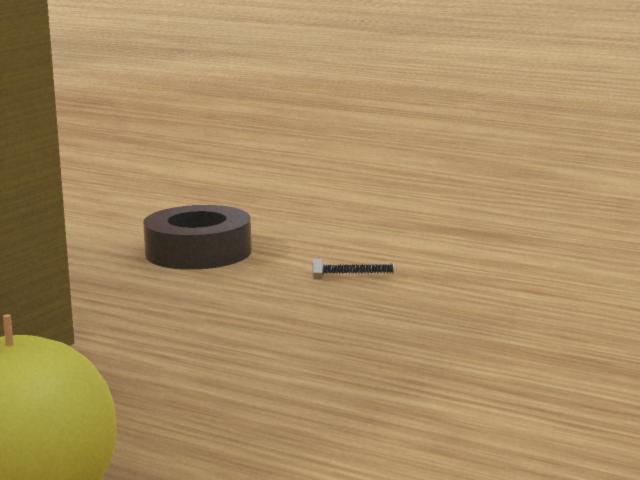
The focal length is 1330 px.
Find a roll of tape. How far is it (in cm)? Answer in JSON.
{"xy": [197, 245], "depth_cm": 69.0}
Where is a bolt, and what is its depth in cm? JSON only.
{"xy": [348, 268], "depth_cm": 67.3}
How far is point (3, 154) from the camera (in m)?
0.543
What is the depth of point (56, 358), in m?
0.429
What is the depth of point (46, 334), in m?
0.581
